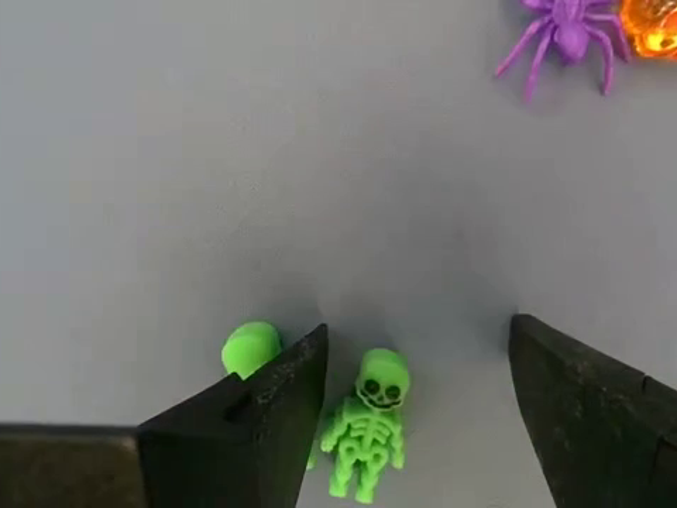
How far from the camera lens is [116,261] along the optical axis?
0.11 metres

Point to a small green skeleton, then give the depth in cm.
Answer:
[368,421], 10.1 cm

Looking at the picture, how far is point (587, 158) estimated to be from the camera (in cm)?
10.0

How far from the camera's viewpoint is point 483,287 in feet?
0.35

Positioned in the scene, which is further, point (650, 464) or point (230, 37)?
point (230, 37)

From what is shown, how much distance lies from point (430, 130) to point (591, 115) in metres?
0.04

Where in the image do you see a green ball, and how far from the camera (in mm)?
[250, 346], 101 mm

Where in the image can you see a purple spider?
(563, 33)

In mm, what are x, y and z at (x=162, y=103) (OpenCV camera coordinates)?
(-38, -33, 102)

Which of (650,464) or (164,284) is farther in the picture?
(164,284)

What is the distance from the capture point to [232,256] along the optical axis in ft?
0.35

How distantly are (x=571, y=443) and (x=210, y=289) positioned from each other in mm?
81

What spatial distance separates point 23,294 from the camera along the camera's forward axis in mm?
112

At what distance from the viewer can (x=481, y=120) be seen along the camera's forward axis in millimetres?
99

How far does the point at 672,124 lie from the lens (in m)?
0.10

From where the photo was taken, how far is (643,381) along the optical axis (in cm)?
6.9

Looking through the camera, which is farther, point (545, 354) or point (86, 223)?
point (86, 223)

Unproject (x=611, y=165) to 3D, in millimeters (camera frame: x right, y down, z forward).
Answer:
(62, -20, 100)

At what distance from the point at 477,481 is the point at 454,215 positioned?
0.07 m
